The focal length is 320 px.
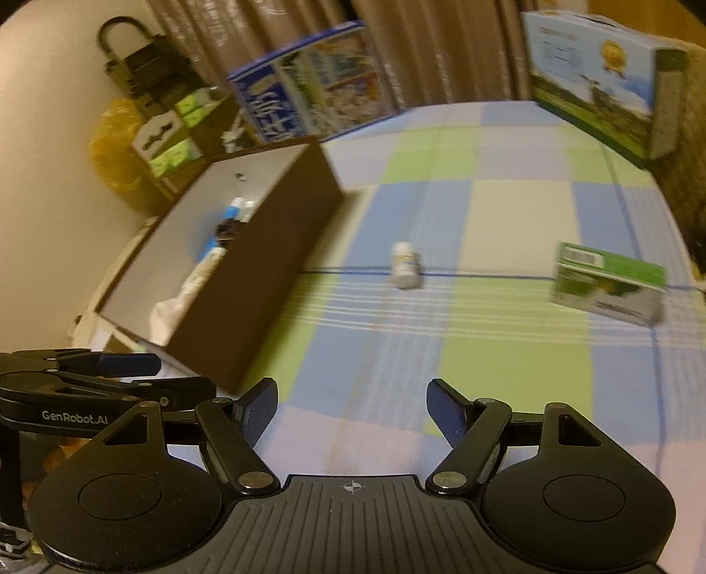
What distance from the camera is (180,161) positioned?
1.080 metres

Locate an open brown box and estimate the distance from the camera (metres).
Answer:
(282, 247), 0.388 metres

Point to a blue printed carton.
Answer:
[308, 88]

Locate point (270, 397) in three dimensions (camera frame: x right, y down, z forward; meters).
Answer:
(-0.032, 0.035, 0.120)

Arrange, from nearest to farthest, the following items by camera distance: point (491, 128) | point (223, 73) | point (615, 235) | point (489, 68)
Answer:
point (615, 235) → point (491, 128) → point (489, 68) → point (223, 73)

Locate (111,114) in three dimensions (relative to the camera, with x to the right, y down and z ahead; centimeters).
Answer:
(-120.4, -94.6, 110.0)

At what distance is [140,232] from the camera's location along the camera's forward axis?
1515mm

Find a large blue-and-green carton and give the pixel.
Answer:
(591,74)

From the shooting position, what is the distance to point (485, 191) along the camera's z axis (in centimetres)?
40.2

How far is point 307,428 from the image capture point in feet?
0.991

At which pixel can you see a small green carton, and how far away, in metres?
[610, 282], 0.224 metres

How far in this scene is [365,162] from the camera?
0.539 metres

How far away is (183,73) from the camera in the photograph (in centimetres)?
144.8

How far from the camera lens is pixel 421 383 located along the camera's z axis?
29.1cm

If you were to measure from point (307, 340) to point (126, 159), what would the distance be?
1520mm

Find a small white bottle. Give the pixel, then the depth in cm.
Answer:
(405,264), 35.0 cm

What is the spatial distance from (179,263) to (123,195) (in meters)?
1.402

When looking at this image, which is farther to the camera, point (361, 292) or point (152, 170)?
point (152, 170)

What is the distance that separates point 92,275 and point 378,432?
1780 mm

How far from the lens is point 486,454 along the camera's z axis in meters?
0.065

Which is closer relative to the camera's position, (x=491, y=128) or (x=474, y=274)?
(x=474, y=274)

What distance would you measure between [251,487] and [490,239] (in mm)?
368
